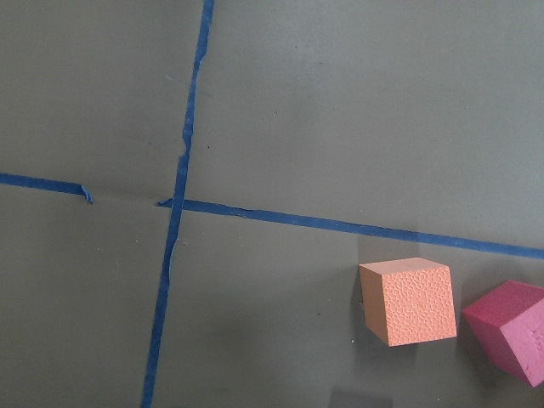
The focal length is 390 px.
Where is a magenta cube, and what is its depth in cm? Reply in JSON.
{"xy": [505, 319], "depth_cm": 34.2}
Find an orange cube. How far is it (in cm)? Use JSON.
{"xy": [406, 292], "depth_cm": 32.6}
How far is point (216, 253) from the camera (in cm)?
37.3
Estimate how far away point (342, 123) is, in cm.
38.4
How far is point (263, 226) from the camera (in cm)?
37.7
